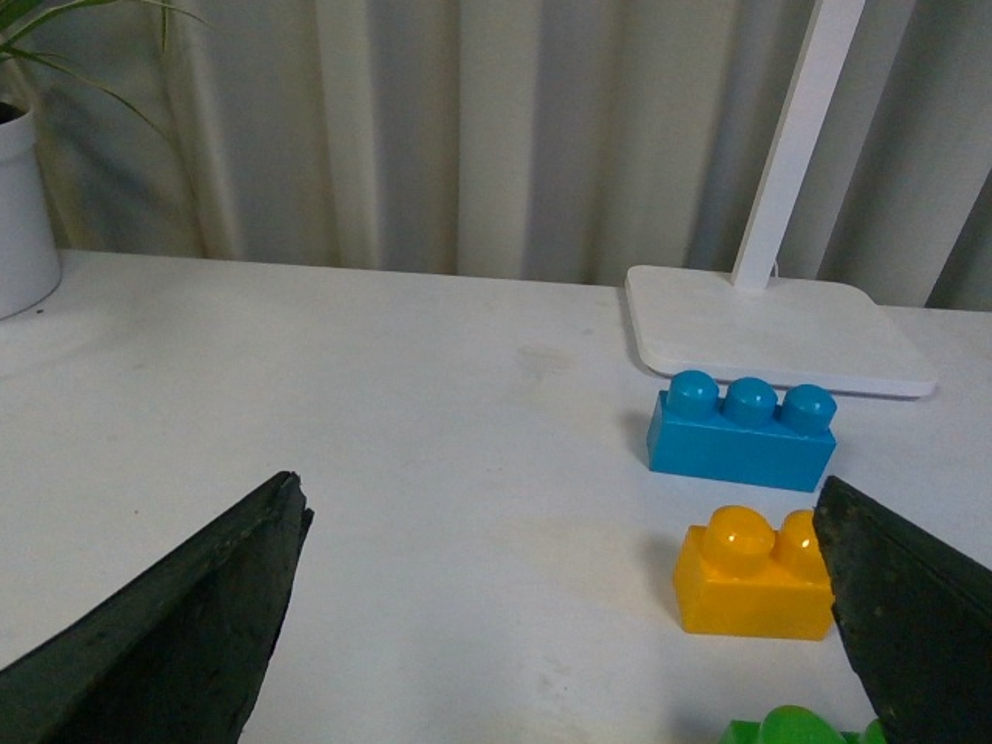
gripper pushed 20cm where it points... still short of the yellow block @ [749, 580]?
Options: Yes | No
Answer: No
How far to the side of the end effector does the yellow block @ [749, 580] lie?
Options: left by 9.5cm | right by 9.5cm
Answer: right by 9.5cm
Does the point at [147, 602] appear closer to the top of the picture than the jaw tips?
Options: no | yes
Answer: no
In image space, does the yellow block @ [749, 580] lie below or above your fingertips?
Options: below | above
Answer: below
